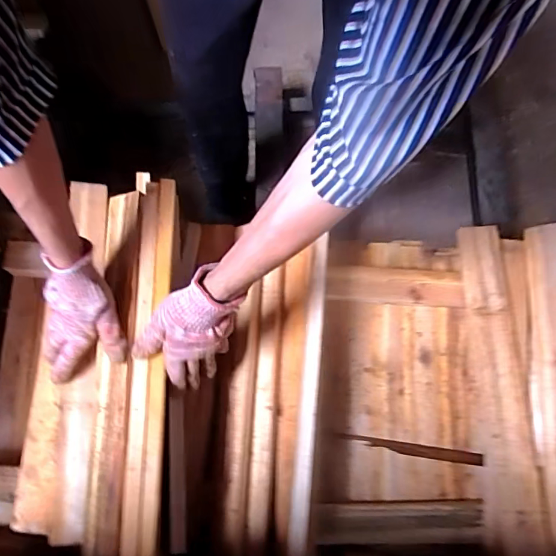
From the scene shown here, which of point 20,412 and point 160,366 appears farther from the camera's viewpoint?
point 20,412

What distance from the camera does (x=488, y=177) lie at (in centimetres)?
99.8

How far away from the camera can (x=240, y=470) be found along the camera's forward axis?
574mm

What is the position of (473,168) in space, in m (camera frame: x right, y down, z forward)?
(0.410, -0.225, 1.017)

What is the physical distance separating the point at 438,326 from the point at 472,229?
15.8cm

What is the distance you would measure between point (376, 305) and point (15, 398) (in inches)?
24.83

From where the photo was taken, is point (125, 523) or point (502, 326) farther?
point (502, 326)

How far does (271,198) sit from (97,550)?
0.45 meters

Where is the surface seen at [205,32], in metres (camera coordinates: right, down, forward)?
(-0.094, -0.295, 0.555)

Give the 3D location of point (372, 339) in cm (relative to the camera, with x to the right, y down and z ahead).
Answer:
(15.3, 10.8, 72.9)

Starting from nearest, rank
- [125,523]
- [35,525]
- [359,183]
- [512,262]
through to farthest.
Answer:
[359,183]
[125,523]
[35,525]
[512,262]

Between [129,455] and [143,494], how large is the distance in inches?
1.90

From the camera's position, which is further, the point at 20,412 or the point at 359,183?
the point at 20,412

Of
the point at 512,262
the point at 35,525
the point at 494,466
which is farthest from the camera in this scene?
the point at 512,262

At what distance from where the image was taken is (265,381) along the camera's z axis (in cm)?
62.6

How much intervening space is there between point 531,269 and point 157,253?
55.6 cm

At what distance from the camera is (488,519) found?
615 millimetres

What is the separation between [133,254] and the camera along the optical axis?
544 mm

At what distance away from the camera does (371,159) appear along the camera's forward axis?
302mm

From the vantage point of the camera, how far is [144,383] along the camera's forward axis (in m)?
0.49

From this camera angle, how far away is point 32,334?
684 mm

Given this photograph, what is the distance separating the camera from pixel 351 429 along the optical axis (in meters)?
0.68

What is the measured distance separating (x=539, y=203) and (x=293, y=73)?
26.42 inches
